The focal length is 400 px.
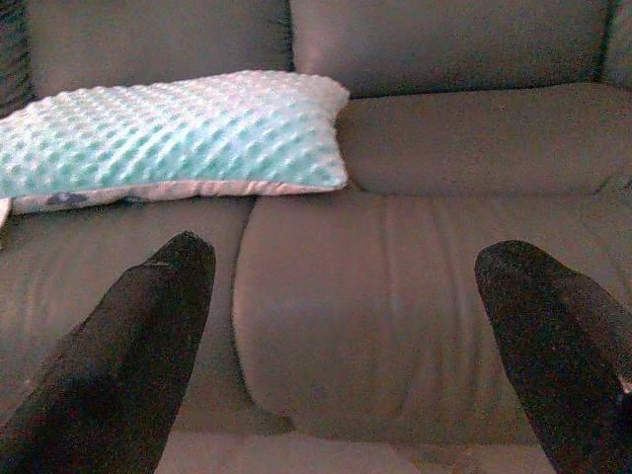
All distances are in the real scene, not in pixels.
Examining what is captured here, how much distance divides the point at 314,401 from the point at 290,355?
0.198ft

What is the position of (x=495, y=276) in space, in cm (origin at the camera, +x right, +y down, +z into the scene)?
(4.2, 1.0, 9.4)

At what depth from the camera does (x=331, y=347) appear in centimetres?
35.0

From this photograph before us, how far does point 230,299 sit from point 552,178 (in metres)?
0.396

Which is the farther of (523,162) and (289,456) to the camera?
(289,456)

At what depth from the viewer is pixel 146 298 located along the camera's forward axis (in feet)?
0.222

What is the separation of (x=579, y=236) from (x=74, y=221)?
513 millimetres

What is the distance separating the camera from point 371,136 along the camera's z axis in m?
0.567

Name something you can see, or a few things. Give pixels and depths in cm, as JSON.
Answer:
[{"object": "pillow", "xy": [167, 137], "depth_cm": 41.3}]

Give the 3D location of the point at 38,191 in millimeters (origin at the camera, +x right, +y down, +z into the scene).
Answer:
(-299, -48, 429)

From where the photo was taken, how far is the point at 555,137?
53.1 centimetres

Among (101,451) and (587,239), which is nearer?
(101,451)

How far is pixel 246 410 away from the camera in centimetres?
41.5

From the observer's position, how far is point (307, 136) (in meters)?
0.405

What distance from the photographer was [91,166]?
1.379ft

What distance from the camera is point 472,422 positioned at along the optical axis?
368 mm

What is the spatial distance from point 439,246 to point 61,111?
451 mm

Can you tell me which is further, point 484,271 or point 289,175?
point 289,175
